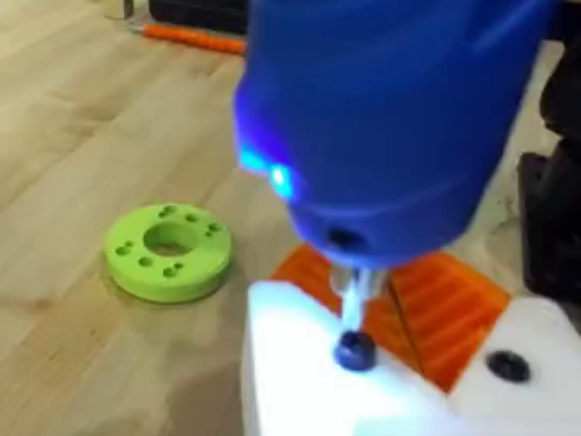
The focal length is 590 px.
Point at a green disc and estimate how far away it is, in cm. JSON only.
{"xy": [168, 242], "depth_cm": 42.7}
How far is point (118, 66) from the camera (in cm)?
69.1
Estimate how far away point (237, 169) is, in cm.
52.9
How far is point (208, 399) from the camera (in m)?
0.332
